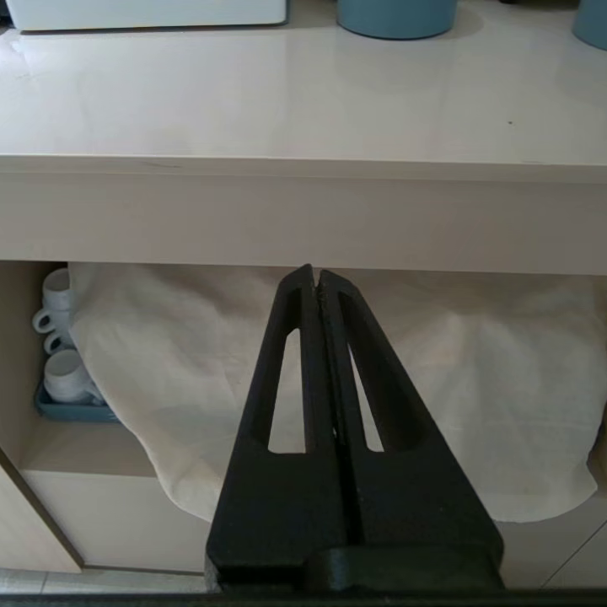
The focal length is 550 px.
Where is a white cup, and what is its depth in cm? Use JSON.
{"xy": [67, 380], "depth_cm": 77.1}
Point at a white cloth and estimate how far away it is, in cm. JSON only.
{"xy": [498, 335], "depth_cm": 65.3}
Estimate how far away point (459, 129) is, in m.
0.402
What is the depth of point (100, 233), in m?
0.440
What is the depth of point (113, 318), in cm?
72.2
